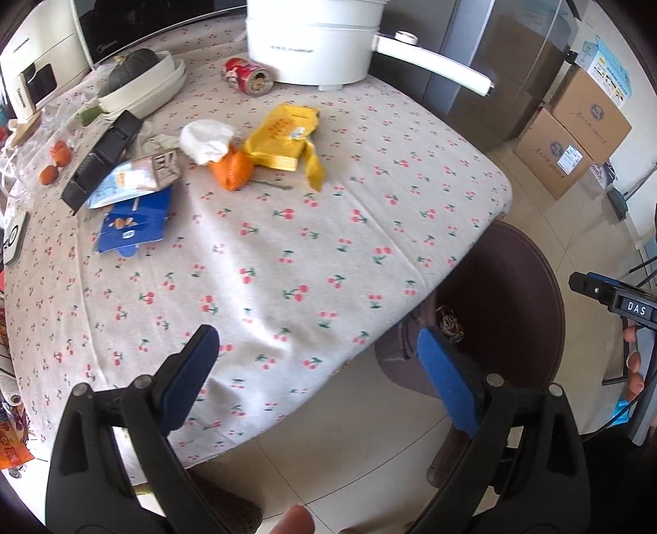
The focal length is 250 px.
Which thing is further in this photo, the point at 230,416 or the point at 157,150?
the point at 157,150

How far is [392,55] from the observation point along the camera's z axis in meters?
0.298

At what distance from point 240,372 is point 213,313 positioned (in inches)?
2.22

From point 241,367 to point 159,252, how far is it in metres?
0.137

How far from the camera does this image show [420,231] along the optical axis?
223 mm

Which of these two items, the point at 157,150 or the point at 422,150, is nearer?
the point at 157,150

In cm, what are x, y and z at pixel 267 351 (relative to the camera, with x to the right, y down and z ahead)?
(-3.6, 6.5, 16.7)

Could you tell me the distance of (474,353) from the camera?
43.0 centimetres

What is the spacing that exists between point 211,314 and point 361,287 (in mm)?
122

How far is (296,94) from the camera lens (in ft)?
1.087

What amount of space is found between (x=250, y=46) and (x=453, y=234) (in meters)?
0.412

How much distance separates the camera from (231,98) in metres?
0.314

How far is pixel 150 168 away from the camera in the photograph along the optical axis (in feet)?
0.602

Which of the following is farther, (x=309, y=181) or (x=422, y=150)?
(x=422, y=150)

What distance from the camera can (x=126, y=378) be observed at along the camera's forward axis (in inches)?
6.10

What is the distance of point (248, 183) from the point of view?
9.25 inches

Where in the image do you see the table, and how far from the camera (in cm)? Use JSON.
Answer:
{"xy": [288, 255], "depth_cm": 20.2}

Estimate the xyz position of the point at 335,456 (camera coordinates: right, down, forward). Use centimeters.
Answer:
(3.5, 39.2, 38.8)
